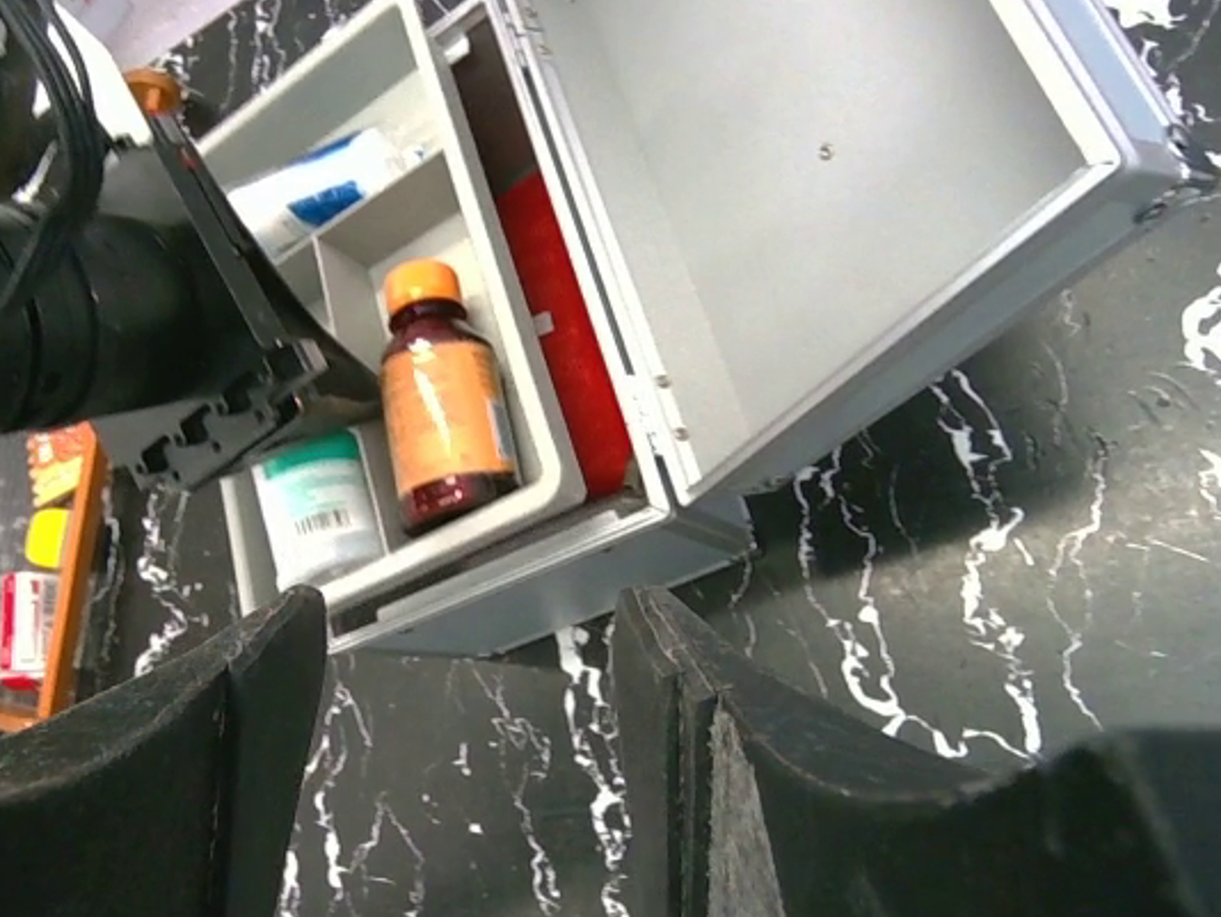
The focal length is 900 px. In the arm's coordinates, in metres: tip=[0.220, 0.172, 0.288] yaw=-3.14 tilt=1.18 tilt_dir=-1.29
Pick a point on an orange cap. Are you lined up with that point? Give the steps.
Orange cap: pixel (426, 277)
Going straight down, the gripper lands at: (849, 659)
Gap right in the image ≈ -0.101 m
Gap up in the image ≈ 0.132 m
Image right, in the arm's axes = (cos(yaw), sin(yaw)) = (cos(-3.14), sin(-3.14)) = (-1.000, -0.002)
Image up, in the arm's axes = (-sin(yaw), cos(yaw)) = (0.002, -1.000)
Move = gap right · image right + gap up · image up = -0.101 · (-1.000, -0.002) + 0.132 · (0.002, -1.000) = (0.101, -0.132) m
New position = tip + move = (0.220, 0.172) + (0.101, -0.132) = (0.321, 0.040) m
Length of the move = √(0.101² + (-0.132)²) = 0.166 m
Lined up (within 0.02 m)? 0.166 ≥ 0.02, so no
